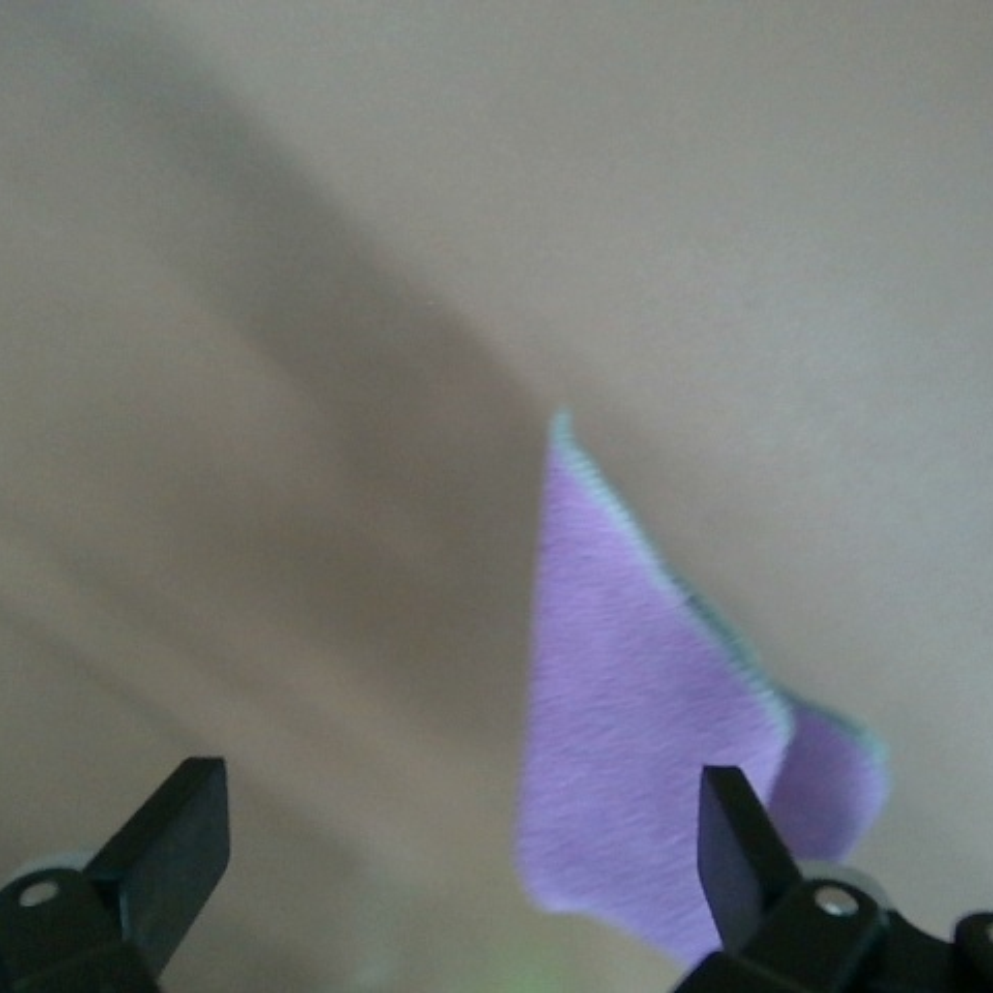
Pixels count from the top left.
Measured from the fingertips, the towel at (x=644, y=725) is 8.5cm away.
